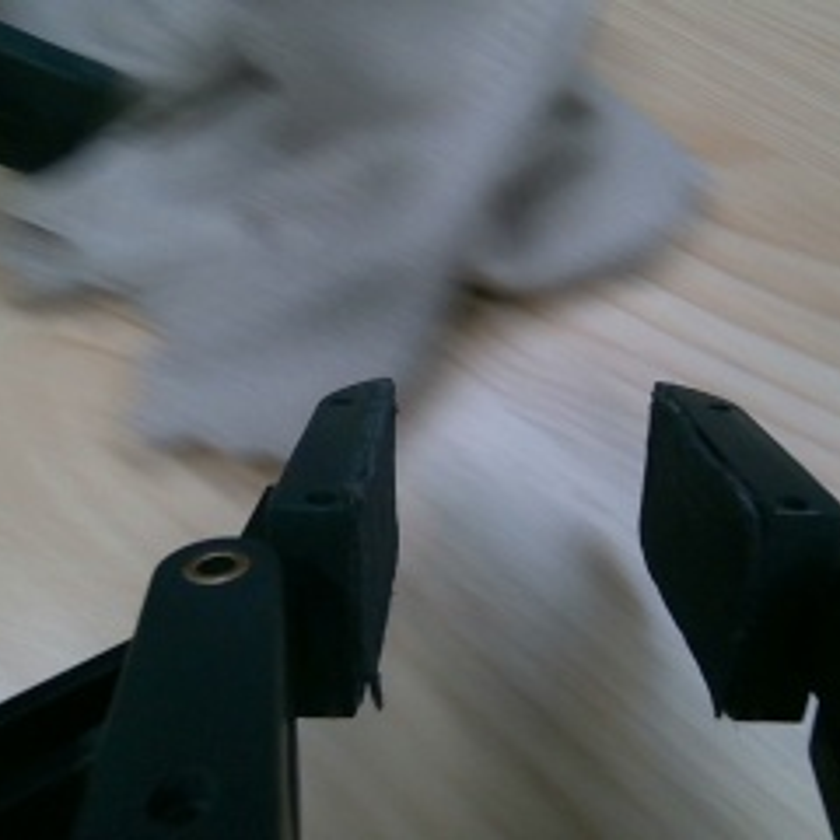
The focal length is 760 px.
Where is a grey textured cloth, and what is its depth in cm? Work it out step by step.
Position in the image: (383, 152)
Edges: (15, 227), (673, 227)
Span in pixels = 673 − 15 = 658 px
Physical span ≈ 12.9 cm
Depth = focal length × physical span ÷ span in pixels = 760 × 12.9 ÷ 658 = 14.9 cm
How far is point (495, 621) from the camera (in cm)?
11.5
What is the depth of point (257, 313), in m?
0.14
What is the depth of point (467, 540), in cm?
12.0
